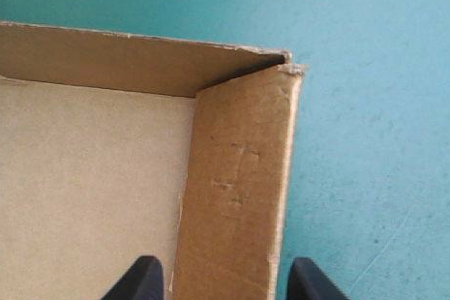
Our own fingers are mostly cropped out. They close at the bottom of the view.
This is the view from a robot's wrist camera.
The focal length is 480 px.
In the pointing direction, the distance still to close between the jaws and the box located at (82, 151) is 18.3 centimeters.
For alignment with the box located at (82, 151), the direction of travel is left.
